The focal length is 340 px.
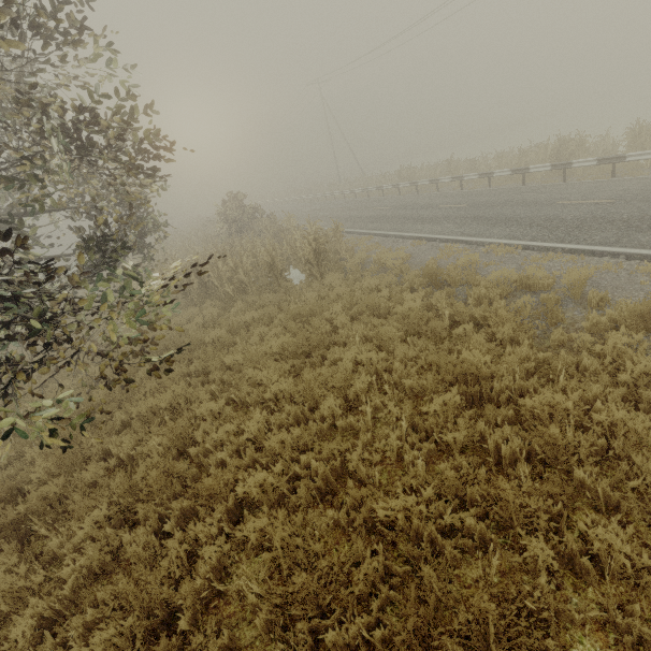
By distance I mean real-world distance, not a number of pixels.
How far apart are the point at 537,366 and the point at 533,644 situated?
389cm

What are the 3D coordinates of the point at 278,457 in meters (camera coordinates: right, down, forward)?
(-0.68, 1.92, 5.09)

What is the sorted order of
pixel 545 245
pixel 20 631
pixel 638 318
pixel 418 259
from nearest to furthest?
pixel 20 631 < pixel 638 318 < pixel 545 245 < pixel 418 259

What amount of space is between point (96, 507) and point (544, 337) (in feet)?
25.4

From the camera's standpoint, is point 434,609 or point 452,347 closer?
point 434,609

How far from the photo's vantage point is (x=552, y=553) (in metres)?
2.92

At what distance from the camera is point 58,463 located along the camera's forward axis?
623cm

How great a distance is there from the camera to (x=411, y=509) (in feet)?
11.7

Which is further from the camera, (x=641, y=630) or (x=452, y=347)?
(x=452, y=347)

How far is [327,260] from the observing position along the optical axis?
43.2 ft

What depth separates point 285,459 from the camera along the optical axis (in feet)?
16.8

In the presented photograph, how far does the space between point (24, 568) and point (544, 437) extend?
658cm

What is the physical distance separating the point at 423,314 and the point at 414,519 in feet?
14.9

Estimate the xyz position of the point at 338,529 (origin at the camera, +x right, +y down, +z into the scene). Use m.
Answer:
(0.16, 2.42, 4.14)

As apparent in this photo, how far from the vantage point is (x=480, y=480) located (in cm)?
406

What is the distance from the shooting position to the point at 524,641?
2601mm

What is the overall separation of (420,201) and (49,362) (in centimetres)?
1921

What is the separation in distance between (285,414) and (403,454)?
209cm

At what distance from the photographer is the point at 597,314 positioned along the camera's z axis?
6166 millimetres

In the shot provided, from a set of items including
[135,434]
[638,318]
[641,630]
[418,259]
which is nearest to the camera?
[641,630]

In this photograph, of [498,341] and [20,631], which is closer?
[20,631]

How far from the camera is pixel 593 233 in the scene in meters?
8.90
